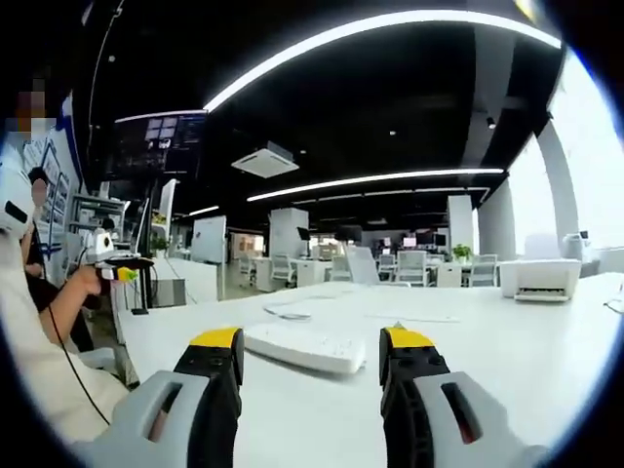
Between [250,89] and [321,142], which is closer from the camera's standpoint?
[250,89]

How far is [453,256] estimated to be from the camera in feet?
9.943

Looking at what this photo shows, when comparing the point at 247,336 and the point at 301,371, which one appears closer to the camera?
the point at 301,371

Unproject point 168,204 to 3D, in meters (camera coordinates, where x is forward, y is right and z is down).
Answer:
(2.855, -2.433, -0.561)

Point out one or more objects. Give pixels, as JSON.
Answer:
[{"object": "white printer", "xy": [539, 278]}]

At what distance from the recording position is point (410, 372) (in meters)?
0.061

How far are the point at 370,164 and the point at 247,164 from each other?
2.399m

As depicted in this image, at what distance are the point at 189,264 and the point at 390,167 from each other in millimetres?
3915

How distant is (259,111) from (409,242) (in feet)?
15.370

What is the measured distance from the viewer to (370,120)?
8.261ft

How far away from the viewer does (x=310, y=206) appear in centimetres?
572.8

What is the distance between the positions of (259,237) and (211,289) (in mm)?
3515

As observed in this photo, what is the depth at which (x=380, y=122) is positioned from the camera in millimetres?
2527

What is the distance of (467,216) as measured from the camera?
4399 mm

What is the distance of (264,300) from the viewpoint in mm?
732

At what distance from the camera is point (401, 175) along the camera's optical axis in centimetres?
384.2

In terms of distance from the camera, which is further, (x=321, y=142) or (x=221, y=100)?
(x=321, y=142)

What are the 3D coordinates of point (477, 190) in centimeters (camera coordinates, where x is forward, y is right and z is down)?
(412.2, 449.4, -126.3)
